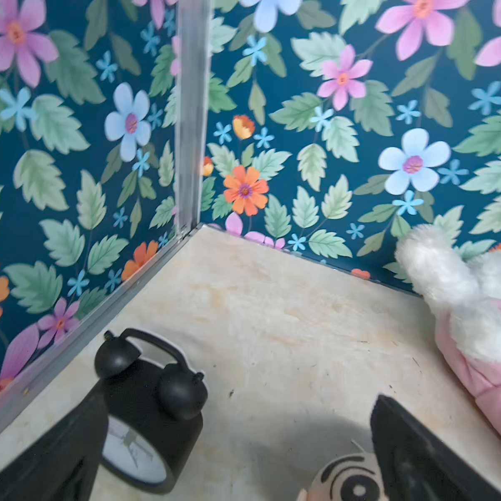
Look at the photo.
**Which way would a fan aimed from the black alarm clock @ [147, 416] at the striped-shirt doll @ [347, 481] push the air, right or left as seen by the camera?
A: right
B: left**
A

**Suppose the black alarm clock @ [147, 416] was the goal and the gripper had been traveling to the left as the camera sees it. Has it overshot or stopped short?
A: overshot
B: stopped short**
B

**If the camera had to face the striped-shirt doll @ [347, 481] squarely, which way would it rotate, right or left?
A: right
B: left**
A

